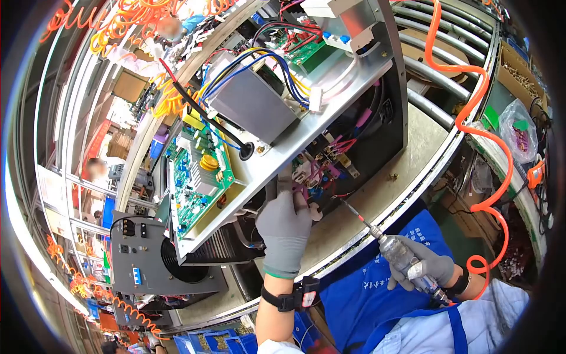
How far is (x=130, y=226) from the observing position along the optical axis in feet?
1.368

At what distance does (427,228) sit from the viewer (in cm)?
36.6

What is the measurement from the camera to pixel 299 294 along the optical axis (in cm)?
26.2

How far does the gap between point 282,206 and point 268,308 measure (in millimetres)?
184

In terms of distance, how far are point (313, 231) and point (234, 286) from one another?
385 mm

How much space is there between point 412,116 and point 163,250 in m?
0.873

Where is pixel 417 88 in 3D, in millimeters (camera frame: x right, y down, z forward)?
(613, -376, 595)

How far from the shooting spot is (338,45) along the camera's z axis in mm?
176

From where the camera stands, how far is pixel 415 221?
40.5 centimetres

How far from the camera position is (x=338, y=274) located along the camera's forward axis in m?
0.490

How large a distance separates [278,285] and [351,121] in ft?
0.988

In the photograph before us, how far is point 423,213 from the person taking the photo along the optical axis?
0.403 meters

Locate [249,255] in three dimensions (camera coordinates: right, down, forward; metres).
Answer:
(-0.091, 0.228, 0.443)

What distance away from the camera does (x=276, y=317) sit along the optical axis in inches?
9.16

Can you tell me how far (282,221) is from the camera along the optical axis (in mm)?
241

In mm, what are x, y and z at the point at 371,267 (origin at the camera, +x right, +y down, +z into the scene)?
(272, 297, 449)
